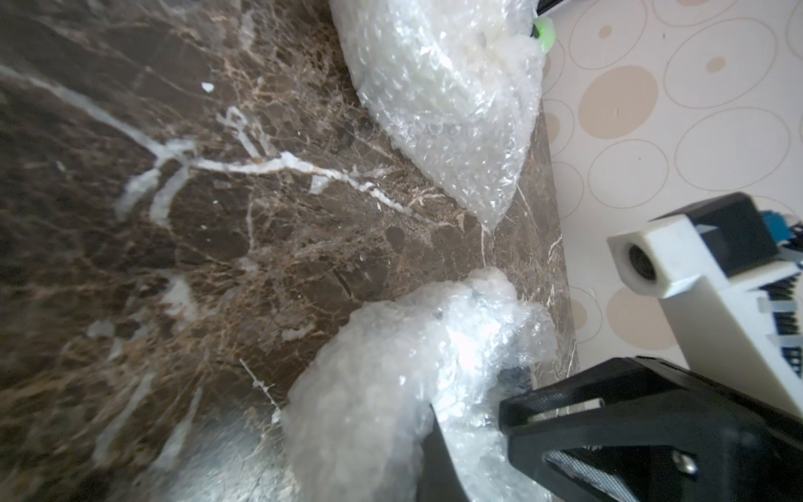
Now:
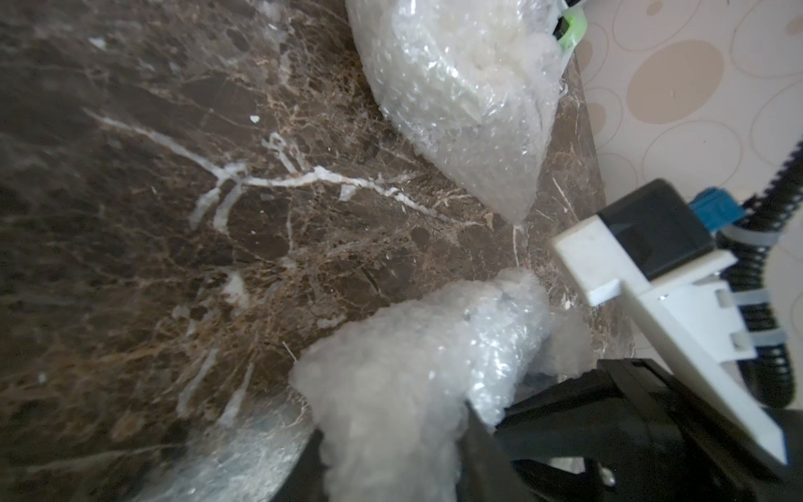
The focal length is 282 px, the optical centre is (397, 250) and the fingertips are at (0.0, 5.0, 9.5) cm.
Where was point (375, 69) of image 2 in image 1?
[359, 46]
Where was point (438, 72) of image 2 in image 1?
[431, 59]
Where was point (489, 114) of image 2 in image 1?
[476, 113]
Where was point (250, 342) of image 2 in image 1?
[198, 362]
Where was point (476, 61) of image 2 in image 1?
[467, 53]
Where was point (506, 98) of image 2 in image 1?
[493, 97]
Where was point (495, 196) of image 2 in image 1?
[474, 197]
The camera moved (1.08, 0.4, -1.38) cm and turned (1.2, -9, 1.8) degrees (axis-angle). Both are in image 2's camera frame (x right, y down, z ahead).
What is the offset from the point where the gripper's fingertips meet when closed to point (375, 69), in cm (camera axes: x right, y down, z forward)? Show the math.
Match in image 1: (359, 46)
Lens distortion: small
Corrected for the turn = (359, 46) rotated by (-1.2, 9, -1.8) degrees = (398, 57)
Shift in x = 398 - 375 = 23 px
Pixels from centre = 398 - 397 = 1 px
Depth = (focal length × move right - pixels from centre × move ahead) / shift = (282 × 1.08 - 1 × (-1.38)) / 23 = (304.56 - (-1.38)) / 23 = 305.94 / 23 = 13.3 cm
Right of the camera ≈ -1.0 cm
Down from the camera ≈ -8.0 cm
From the fingertips = (right, down, depth) - fingertips = (-1.0, -8.0, 13.3) - (0.0, 5.0, 9.5) = (-1.0, -13.0, 3.8) cm
Would the fingertips close on that exact spot? no
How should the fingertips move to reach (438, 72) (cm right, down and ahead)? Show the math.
Match in image 1: (431, 59)
Lens distortion: small
Corrected for the turn = (431, 59) rotated by (-1.2, 9, -1.8) degrees = (470, 60)
Shift in x = 470 - 438 = 32 px
Pixels from centre = 470 - 397 = 73 px
Depth = (focal length × move right - pixels from centre × move ahead) / shift = (282 × 1.08 - 73 × (-1.38)) / 32 = (304.56 - (-100.74)) / 32 = 405.3 / 32 = 12.7 cm
Right of the camera ≈ 1.9 cm
Down from the camera ≈ -7.5 cm
From the fingertips = (right, down, depth) - fingertips = (1.9, -7.5, 12.7) - (0.0, 5.0, 9.5) = (1.9, -12.5, 3.2) cm
Would the fingertips close on that exact spot? no
